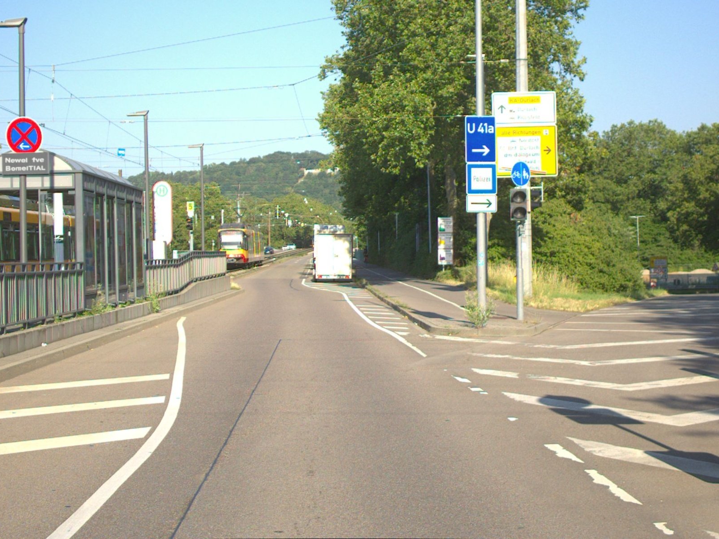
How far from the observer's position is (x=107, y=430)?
14.4 meters

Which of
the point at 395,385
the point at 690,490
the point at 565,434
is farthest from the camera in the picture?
the point at 395,385

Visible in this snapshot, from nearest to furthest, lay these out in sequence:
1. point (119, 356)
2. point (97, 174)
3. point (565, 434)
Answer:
1. point (565, 434)
2. point (119, 356)
3. point (97, 174)

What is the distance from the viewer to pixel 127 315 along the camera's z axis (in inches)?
1224

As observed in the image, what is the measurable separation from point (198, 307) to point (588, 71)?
88.1 feet

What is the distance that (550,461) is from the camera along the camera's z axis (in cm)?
1232

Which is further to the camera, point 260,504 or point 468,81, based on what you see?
point 468,81

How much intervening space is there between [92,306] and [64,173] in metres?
2.48

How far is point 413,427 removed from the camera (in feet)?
48.7

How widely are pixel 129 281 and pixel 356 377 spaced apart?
11.4m

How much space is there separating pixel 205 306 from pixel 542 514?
119 ft

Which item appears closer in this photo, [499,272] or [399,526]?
[399,526]

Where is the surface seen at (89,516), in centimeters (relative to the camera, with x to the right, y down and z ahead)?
(-168, 153, 953)

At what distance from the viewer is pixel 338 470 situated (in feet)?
38.2

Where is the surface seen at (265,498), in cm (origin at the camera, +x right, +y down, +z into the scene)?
(-63, 153, 1036)

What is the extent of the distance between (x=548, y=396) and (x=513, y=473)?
672 centimetres

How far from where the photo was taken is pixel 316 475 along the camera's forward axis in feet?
37.3

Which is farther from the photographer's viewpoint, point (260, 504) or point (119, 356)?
point (119, 356)

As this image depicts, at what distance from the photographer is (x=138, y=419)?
50.7ft

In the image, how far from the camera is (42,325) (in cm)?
2258

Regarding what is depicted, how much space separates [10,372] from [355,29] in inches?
2212

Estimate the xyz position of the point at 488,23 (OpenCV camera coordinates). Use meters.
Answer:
(5.09, -9.67, 60.82)

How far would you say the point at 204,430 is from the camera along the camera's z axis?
14.7m
